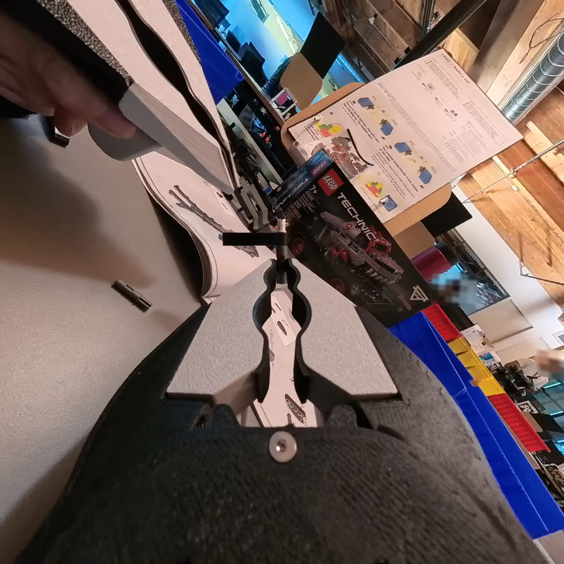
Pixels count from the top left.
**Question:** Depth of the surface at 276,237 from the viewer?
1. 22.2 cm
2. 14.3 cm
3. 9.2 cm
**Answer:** 2.

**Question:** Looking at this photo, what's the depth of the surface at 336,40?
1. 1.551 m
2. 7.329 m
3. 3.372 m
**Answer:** 1.

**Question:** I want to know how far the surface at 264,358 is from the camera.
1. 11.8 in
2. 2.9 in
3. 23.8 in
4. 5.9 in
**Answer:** 2.

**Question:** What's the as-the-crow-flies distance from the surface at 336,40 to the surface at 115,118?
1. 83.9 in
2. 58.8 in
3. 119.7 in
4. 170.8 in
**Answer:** 1.

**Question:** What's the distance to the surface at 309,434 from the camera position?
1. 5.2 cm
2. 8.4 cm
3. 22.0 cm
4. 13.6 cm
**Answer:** 1.

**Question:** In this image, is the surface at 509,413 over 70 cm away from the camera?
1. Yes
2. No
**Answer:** 1.

